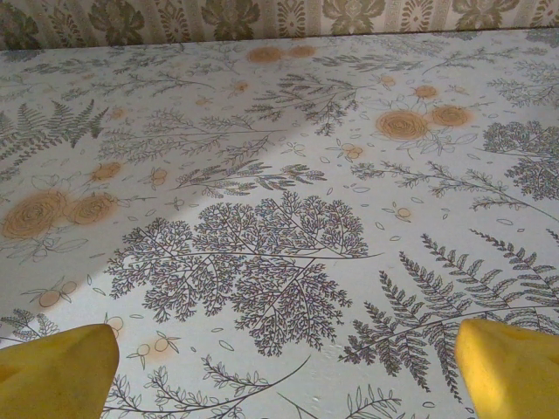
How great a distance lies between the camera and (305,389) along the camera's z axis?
15.3cm

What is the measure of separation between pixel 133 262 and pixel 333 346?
127mm

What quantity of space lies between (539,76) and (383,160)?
7.50 inches

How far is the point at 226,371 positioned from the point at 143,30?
420 millimetres

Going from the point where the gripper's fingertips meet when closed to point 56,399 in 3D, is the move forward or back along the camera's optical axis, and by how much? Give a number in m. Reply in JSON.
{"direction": "back", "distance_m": 0.023}

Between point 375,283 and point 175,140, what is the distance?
19.5cm

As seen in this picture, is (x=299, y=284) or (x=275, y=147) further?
(x=275, y=147)

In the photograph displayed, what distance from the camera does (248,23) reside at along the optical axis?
402mm

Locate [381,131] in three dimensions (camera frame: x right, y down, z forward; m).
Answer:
(0.079, -0.062, 0.270)

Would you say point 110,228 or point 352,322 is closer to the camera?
point 352,322

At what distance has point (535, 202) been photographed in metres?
0.213

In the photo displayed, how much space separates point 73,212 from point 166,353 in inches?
5.17

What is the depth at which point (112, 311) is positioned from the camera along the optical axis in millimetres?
186

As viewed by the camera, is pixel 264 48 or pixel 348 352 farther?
pixel 264 48

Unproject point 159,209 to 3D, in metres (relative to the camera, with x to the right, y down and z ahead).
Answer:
(-0.084, 0.000, 0.233)

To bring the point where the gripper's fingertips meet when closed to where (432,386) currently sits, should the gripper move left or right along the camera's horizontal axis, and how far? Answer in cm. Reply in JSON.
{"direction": "right", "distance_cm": 6.6}

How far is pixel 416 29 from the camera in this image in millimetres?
394

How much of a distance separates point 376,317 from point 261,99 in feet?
0.722

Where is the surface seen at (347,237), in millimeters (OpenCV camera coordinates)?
(39, 17, 206)

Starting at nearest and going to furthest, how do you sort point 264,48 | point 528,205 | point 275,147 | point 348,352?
point 348,352
point 528,205
point 275,147
point 264,48

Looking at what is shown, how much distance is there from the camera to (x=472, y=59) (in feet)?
1.096

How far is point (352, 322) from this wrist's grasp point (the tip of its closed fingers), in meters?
0.089

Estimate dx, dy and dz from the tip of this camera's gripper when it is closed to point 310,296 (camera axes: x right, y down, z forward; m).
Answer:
(0.014, 0.011, 0.090)

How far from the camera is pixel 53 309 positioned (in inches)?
7.42

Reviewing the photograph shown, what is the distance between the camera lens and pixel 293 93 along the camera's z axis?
0.316 m

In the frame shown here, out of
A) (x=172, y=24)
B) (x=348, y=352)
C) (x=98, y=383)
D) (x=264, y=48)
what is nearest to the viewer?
(x=98, y=383)

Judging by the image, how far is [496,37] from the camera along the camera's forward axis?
1.180 ft
